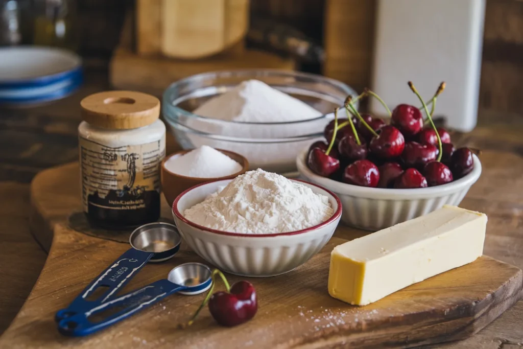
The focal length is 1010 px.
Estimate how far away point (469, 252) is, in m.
0.692
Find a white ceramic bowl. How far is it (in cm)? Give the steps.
Pixel: (388, 200)
Endpoints: (301, 175), (462, 199)
Span in pixels = sqrt((462 - 301)**2 + (199 - 175)**2) = 163 px
True span ~ 11.7 cm
Depth = focal length * true span / span in pixels = 1010 * 11.7 / 163 = 72.5 cm
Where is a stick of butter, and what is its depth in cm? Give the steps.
Pixel: (405, 254)
Endpoints: (328, 284), (485, 223)
Span in pixels = sqrt((485 - 328)**2 + (284 - 223)**2) = 168 px
True span ~ 10.9 cm
Depth = focal length * true span / span in pixels = 1010 * 10.9 / 168 = 65.5 cm
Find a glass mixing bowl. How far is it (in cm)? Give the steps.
Pixel: (253, 135)
Endpoints: (164, 116), (356, 106)
Span in pixels = sqrt((356 - 164)**2 + (116 - 106)**2) = 192 px
True span ~ 15.5 cm
Depth = focal length * true span / span in pixels = 1010 * 15.5 / 192 = 81.5 cm
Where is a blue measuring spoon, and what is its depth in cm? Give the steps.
Pixel: (138, 299)
Endpoints: (60, 331), (210, 270)
Span in pixels = sqrt((210 - 60)**2 + (331 - 270)**2) = 162 px
True span ~ 10.1 cm
Depth = focal length * true span / span in pixels = 1010 * 10.1 / 162 = 63.0 cm
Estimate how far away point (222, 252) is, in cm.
65.4
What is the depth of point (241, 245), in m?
0.643
